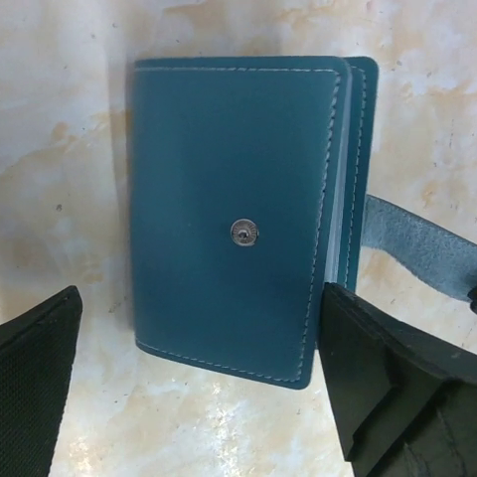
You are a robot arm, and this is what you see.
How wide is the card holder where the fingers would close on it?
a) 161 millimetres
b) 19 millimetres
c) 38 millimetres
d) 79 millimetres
d)

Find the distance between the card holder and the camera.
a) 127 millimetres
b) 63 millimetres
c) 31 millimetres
a)

